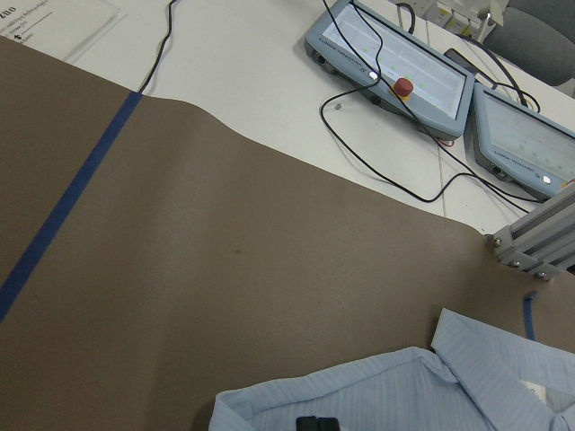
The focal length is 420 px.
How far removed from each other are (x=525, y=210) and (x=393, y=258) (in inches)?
16.66

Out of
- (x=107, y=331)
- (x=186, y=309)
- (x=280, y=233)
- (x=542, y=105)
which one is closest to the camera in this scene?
(x=107, y=331)

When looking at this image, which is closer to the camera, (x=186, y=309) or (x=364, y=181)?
(x=186, y=309)

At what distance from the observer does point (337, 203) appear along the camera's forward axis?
0.38 m

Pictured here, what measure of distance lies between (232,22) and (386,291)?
0.51m

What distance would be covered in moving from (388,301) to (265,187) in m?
0.14

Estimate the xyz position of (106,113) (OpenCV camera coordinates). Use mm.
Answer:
(-144, -83, 332)

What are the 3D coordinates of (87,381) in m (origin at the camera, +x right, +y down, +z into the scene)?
(-0.110, 0.090, 0.229)

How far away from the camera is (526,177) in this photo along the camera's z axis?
67.9cm

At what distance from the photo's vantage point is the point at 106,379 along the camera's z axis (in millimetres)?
233

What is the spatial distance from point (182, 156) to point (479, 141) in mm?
547

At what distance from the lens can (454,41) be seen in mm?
930

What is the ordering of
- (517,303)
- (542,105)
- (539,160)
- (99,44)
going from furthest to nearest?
(542,105) > (539,160) > (99,44) > (517,303)

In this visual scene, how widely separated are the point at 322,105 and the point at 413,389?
0.44m

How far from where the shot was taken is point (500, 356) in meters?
0.35

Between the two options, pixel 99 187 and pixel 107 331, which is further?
pixel 99 187

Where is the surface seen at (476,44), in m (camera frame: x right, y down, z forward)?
(0.440, -0.406, 0.973)

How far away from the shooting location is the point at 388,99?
654 mm

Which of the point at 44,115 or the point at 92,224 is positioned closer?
the point at 92,224

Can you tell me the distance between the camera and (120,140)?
0.32m

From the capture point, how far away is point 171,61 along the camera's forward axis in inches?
21.73

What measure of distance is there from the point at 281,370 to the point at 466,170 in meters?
0.53

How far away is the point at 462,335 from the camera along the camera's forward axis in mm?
337
